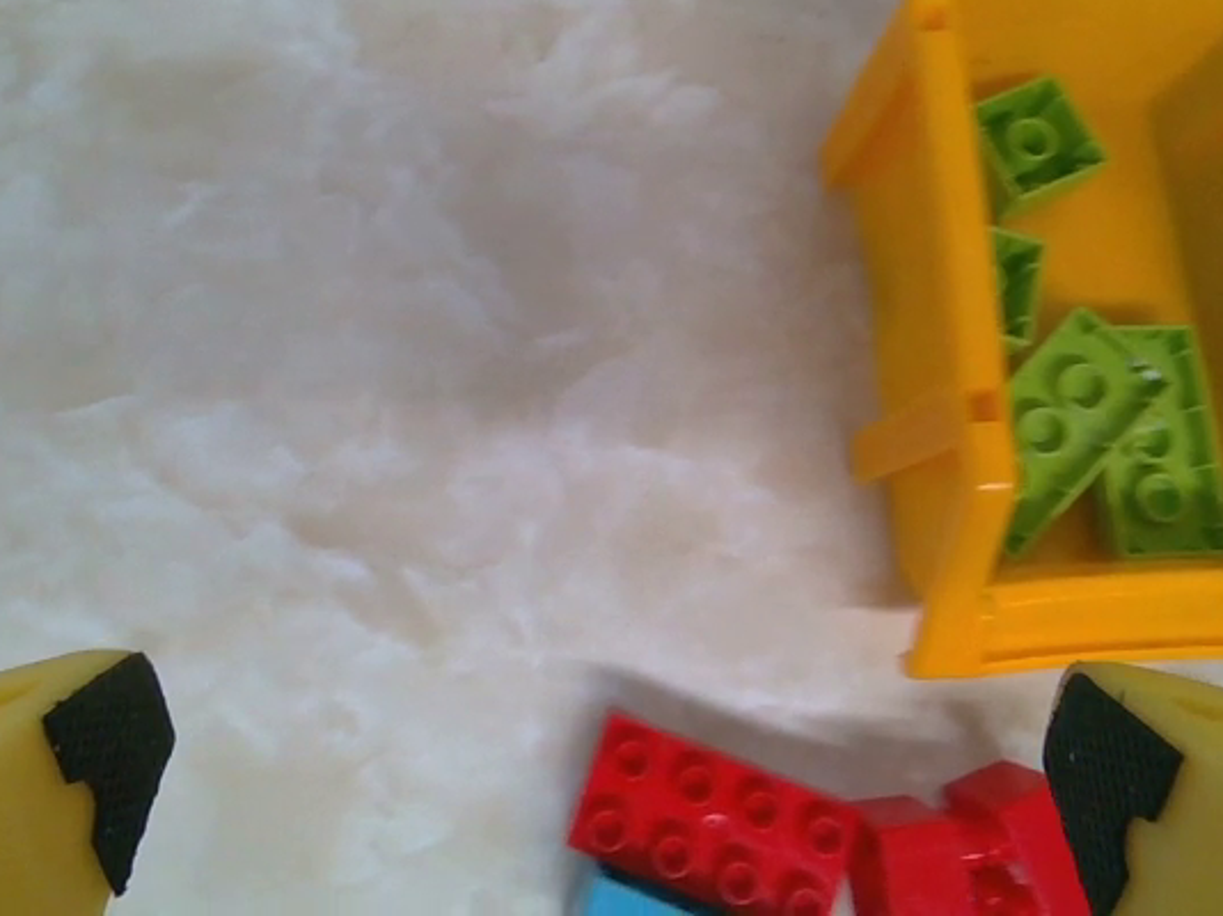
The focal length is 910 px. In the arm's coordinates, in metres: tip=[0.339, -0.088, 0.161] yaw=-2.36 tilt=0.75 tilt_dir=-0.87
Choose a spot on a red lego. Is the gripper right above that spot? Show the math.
Red lego: at (685, 818)
Where the gripper would land: (556, 667)
Error right in the image ~ 0.031 m
Error up in the image ~ -0.033 m
Image right, in the arm's axes = (cos(yaw), sin(yaw)) = (cos(-2.36), sin(-2.36)) = (-0.710, -0.704)
Image up, in the arm's axes = (-sin(yaw), cos(yaw)) = (0.704, -0.710)
Move = error right * image right + error up * image up = 0.031 * (-0.710, -0.704) + (-0.033) * (0.704, -0.710) = (-0.045, 0.002) m
Goal = tip + move = (0.339, -0.088) + (-0.045, 0.002) = (0.294, -0.086) m
Length of the move = sqrt((-0.045)**2 + 0.002**2) = 0.045 m
Lined up (within 0.02 m)? 0.045 >= 0.02, so no
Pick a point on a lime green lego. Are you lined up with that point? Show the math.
Lime green lego: at (1015, 253)
Where the gripper would land: (556, 667)
Error right in the image ~ 0.125 m
Error up in the image ~ 0.111 m
Image right, in the arm's axes = (cos(yaw), sin(yaw)) = (cos(-2.36), sin(-2.36)) = (-0.710, -0.704)
Image up, in the arm's axes = (-sin(yaw), cos(yaw)) = (0.704, -0.710)
Move = error right * image right + error up * image up = 0.125 * (-0.710, -0.704) + 0.111 * (0.704, -0.710) = (-0.011, -0.167) m
Goal = tip + move = (0.339, -0.088) + (-0.011, -0.167) = (0.328, -0.255) m
Length of the move = sqrt((-0.011)**2 + (-0.167)**2) = 0.167 m
Lined up (within 0.02 m)? 0.167 >= 0.02, so no
